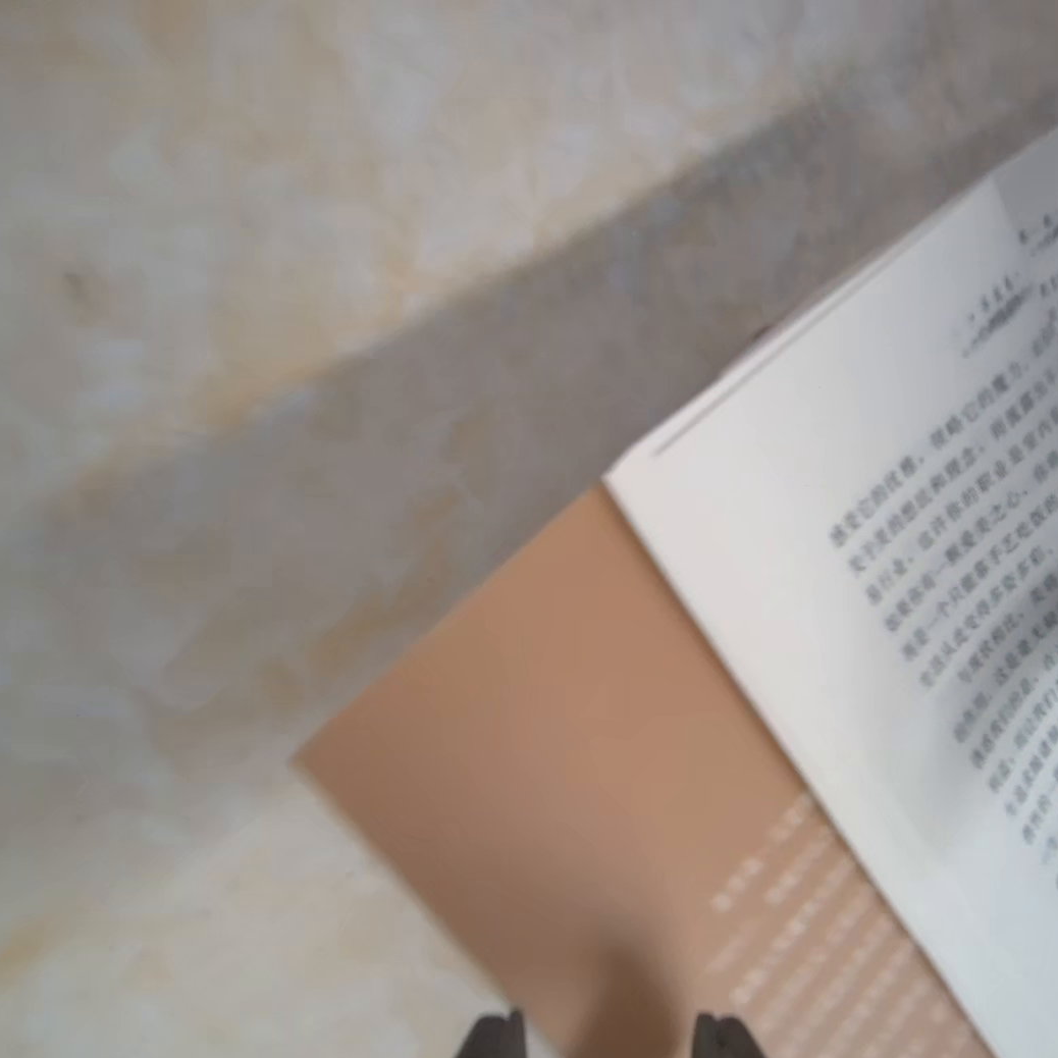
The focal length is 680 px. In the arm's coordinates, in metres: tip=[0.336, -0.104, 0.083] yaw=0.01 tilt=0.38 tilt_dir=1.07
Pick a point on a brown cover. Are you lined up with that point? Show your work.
Brown cover: pixel (650, 898)
Going straight down, the gripper lands at: (573, 1008)
Offset right in the image ≈ 0.011 m
Offset up in the image ≈ 0.014 m
Image right, in the arm's axes = (cos(yaw), sin(yaw)) = (cos(0.01), sin(0.01)) = (1.000, 0.010)
Image up, in the arm's axes = (-sin(yaw), cos(yaw)) = (-0.010, 1.000)
Move = offset right × image right + offset up × image up = 0.011 × (1.000, 0.010) + 0.014 × (-0.010, 1.000) = (0.011, 0.014) m
Target = tip + move = (0.336, -0.104) + (0.011, 0.014) = (0.347, -0.090) m
Distance to move = √(0.011² + 0.014²) = 0.018 m
Lined up (within 0.02 m)? 0.018 < 0.02, so yes
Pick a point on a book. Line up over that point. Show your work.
Book: pixel (725, 775)
Going straight down, the gripper lands at: (573, 1008)
Offset right in the image ≈ 0.023 m
Offset up in the image ≈ 0.029 m
Image right, in the arm's axes = (cos(yaw), sin(yaw)) = (cos(0.01), sin(0.01)) = (1.000, 0.010)
Image up, in the arm's axes = (-sin(yaw), cos(yaw)) = (-0.010, 1.000)
Move = offset right × image right + offset up × image up = 0.023 × (1.000, 0.010) + 0.029 × (-0.010, 1.000) = (0.023, 0.029) m
Target = tip + move = (0.336, -0.104) + (0.023, 0.029) = (0.359, -0.075) m
Distance to move = √(0.023² + 0.029²) = 0.037 m
Lined up already (within 0.02 m)? 0.037 ≥ 0.02, so no
